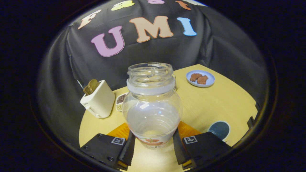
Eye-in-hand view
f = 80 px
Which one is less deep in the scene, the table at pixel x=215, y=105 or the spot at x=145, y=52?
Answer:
The table at pixel x=215, y=105, by the look of it.
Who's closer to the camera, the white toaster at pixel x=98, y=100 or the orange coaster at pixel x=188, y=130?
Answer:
The orange coaster sits closer.
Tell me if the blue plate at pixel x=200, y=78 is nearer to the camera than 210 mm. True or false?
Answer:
false
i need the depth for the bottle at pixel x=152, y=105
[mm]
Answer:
Its depth is about 72 mm.
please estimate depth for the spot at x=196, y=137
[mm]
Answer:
Approximately 64 mm.
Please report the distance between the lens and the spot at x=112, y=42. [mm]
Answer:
Roughly 450 mm from the viewpoint.
